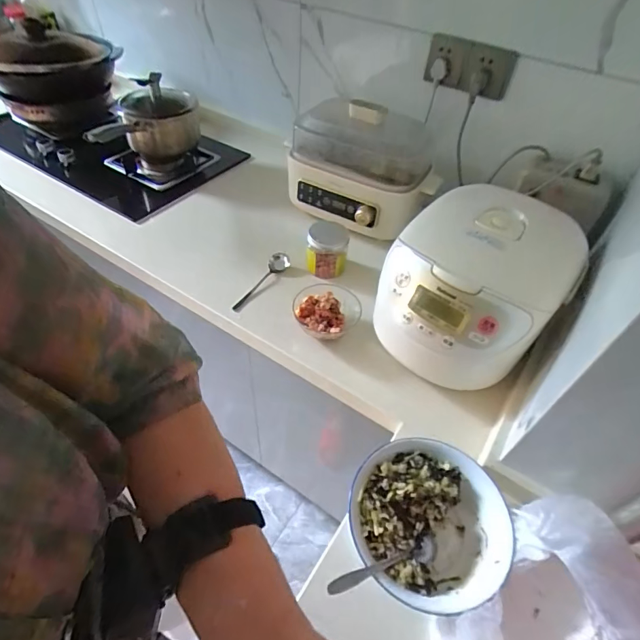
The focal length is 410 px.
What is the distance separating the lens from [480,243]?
0.603 metres

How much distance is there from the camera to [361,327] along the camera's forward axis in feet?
2.610

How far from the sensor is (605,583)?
0.404 metres

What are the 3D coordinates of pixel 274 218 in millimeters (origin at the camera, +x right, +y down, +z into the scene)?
(-111, -245, 1001)

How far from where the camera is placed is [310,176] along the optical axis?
900 mm

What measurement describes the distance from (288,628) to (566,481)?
1.442 feet

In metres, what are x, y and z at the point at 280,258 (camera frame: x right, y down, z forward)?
(-0.081, -0.127, 0.855)

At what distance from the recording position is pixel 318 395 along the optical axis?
1405mm

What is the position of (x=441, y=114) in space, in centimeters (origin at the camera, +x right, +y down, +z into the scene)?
(26.9, -45.7, 92.0)

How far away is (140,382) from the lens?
29.7cm

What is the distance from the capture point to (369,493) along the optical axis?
524 mm

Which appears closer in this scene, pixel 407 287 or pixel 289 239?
pixel 407 287

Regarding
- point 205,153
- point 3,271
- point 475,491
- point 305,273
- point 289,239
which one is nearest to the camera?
point 3,271

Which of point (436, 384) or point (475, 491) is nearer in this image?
point (475, 491)

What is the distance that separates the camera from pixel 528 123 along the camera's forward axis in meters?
0.867

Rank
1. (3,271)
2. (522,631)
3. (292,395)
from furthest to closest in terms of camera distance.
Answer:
(292,395) > (522,631) > (3,271)

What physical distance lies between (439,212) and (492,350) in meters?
0.248

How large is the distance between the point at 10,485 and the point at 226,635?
0.149m

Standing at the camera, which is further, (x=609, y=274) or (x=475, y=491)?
(x=609, y=274)

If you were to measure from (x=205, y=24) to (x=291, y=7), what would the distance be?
1.803ft

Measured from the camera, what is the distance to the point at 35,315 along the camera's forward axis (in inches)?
9.02

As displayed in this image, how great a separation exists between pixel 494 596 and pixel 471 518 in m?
0.104

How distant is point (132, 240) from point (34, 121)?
496 millimetres
